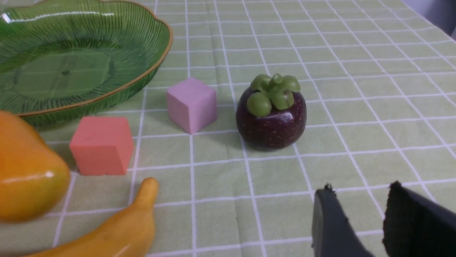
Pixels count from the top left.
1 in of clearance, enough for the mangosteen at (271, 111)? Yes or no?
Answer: no
